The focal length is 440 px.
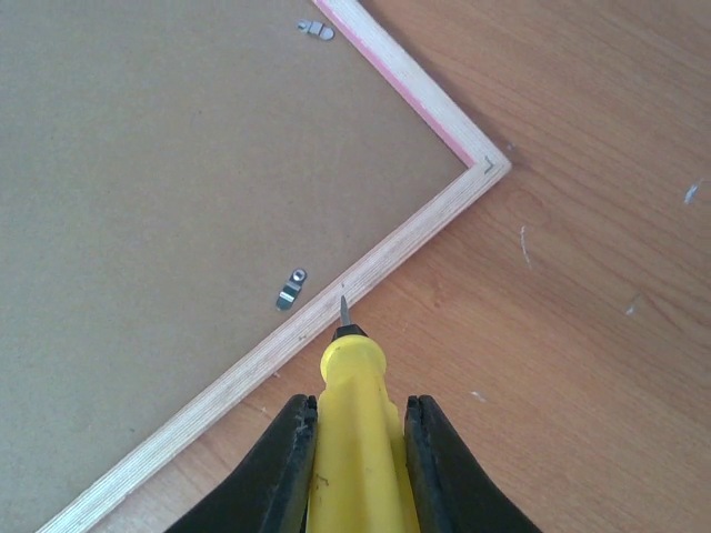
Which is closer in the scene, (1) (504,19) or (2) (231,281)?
(2) (231,281)

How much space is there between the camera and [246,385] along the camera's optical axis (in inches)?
8.85

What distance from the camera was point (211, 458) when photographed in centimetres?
22.0

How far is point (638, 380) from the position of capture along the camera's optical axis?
232 millimetres

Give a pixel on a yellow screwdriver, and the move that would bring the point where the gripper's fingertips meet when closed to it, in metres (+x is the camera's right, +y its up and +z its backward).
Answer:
(351, 443), offset (-0.002, -0.003, 0.010)

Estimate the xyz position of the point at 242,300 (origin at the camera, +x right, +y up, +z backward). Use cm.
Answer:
(-6.0, -1.9, -23.2)

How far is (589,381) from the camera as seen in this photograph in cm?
23.1

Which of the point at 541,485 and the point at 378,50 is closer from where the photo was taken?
the point at 541,485

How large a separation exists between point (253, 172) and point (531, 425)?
0.20 m

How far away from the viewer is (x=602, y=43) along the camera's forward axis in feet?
0.87

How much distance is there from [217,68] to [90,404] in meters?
0.20

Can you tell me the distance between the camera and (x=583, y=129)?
255 millimetres

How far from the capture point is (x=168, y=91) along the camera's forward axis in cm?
25.1

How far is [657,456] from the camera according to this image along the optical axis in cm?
22.6

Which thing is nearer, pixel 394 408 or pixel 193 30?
pixel 394 408

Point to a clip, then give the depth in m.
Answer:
[291, 290], 0.234 m

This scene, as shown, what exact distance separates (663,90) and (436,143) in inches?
5.74

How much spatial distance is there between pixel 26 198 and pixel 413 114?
221mm

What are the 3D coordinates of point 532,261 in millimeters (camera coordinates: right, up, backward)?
(99, 2, -241)
